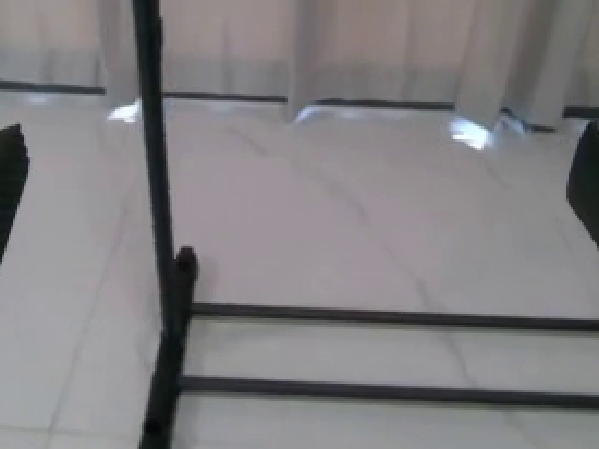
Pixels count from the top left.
Q1. Between the spot at column 417, row 288 and the spot at column 334, row 293, what's the distance (inches)?
A1. 5.4 inches

Q2. Hey, which is nearer the camera, the spot at column 170, row 317 or the spot at column 5, row 66?
A2. the spot at column 170, row 317

Q3. Depth reading at the spot at column 175, row 11 (inches)?
A3. 59.3 inches

Q4. Please report the distance between the lens and the spot at column 545, row 395. Use inches.
A4. 40.1 inches

Q5. What distance separates the spot at column 504, row 35 from the camera (inches)?
A5. 57.6 inches

Q6. Compute the norm of the vector from the spot at column 175, row 11 to the spot at column 5, row 66. Use inches.
A6. 16.9 inches

